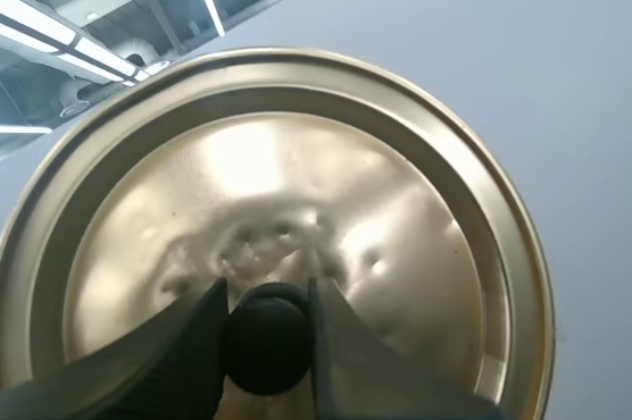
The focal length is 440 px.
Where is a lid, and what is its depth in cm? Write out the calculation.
Location: (254, 167)
Edge pixels: (18, 207), (543, 259)
Size in pixels = sqrt((543 - 18)**2 + (259 - 207)**2) = 528 px
Real size ~ 16.6 cm
Distance = focal length * real size / size in pixels = 440 * 16.6 / 528 = 13.8 cm
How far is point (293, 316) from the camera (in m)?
0.118
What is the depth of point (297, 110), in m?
0.152
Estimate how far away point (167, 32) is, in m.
3.331
